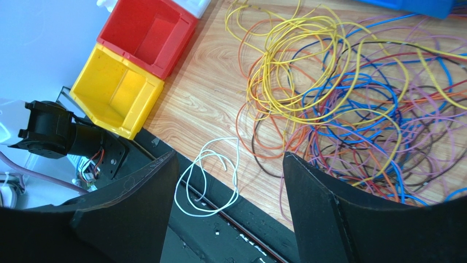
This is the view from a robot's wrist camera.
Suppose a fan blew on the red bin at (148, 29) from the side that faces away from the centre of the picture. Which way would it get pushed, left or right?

right

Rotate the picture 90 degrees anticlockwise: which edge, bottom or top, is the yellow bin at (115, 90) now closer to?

bottom

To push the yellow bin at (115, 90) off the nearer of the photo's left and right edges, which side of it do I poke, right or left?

right

